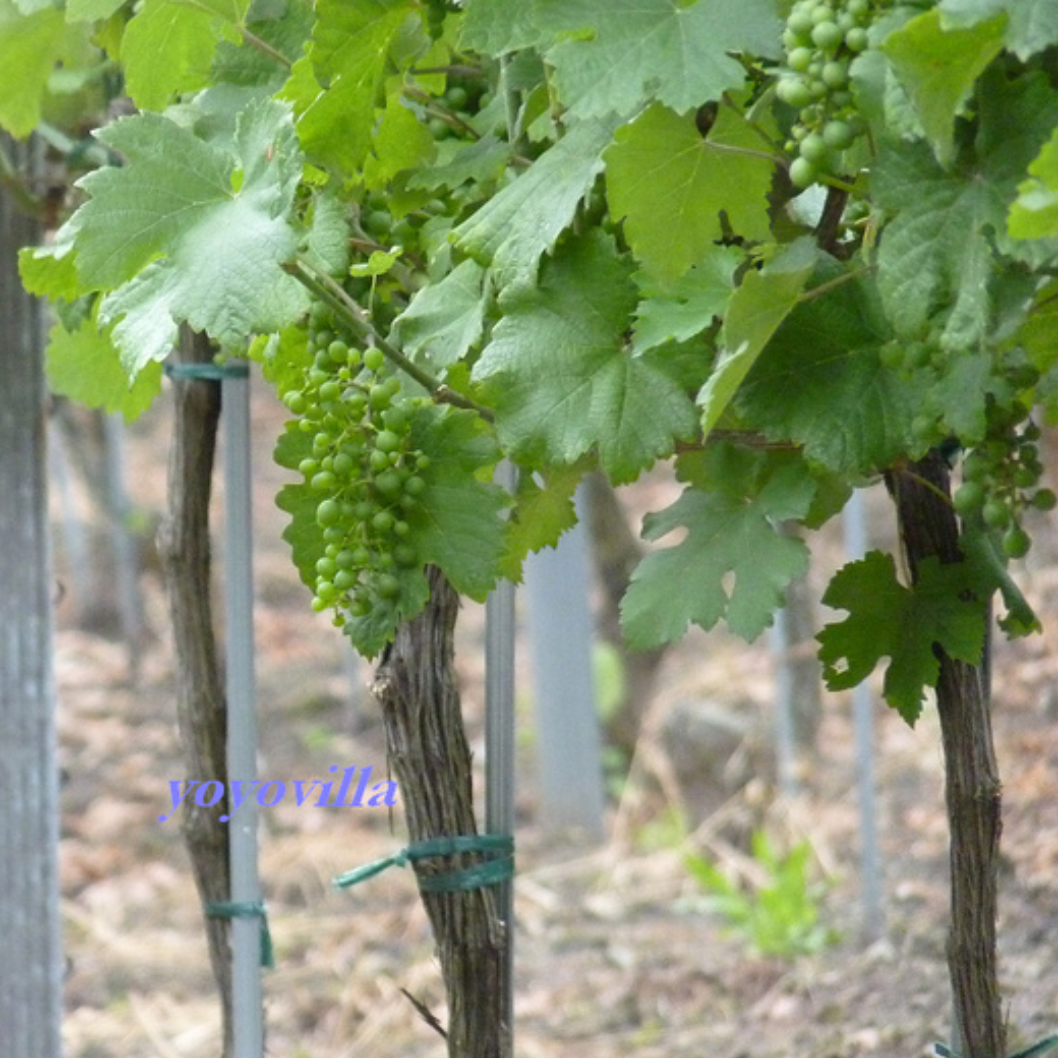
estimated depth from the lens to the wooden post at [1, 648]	161.8cm.
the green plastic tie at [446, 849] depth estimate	122.0cm.
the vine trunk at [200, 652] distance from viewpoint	142.2cm.
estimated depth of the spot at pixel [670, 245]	101.1cm.
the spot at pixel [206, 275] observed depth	99.9cm.
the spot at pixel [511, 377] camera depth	102.0cm.
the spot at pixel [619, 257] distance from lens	102.8cm.
